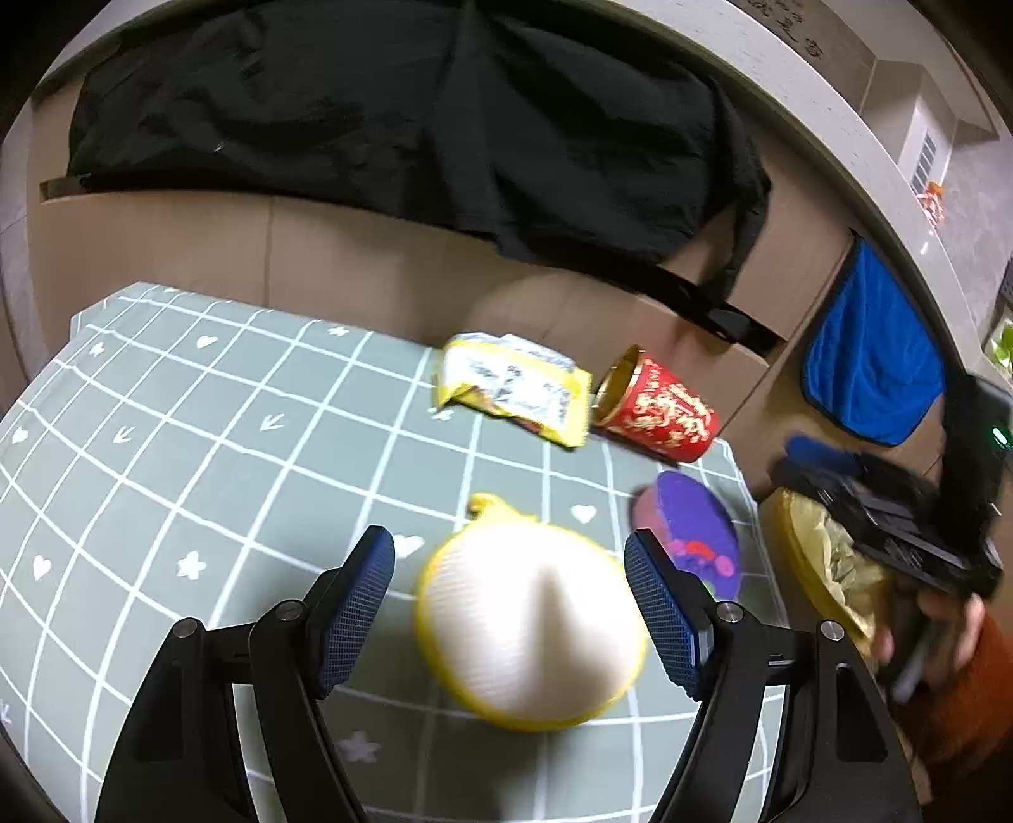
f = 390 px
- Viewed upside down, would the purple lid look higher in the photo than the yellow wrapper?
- yes
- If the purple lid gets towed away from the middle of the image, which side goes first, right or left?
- right
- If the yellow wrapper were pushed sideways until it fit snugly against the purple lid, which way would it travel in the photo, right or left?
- right
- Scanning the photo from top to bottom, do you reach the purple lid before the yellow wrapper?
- no
